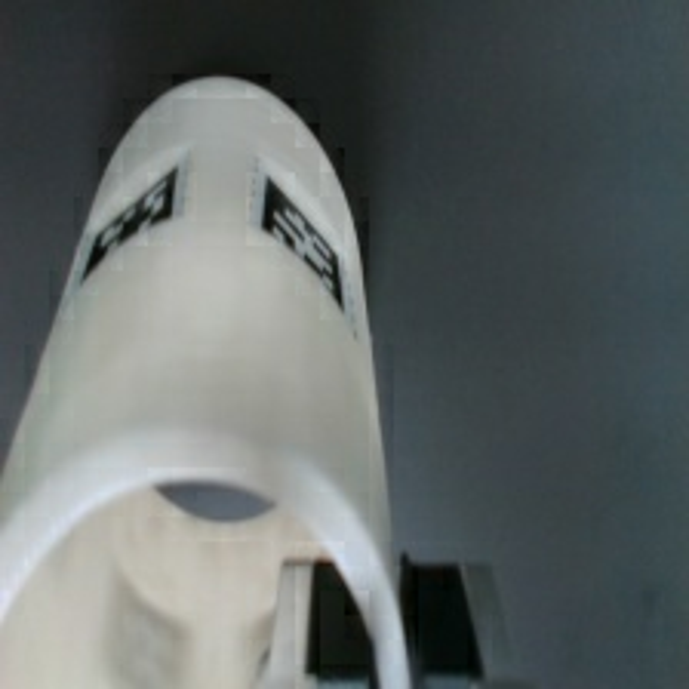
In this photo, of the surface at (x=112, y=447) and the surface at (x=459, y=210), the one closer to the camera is the surface at (x=112, y=447).
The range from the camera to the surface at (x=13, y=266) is 16.4 cm.
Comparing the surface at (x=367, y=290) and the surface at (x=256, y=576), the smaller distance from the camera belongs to the surface at (x=256, y=576).
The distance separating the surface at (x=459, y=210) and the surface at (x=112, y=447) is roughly 11.9 cm.
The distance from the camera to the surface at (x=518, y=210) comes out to 15.9 cm.
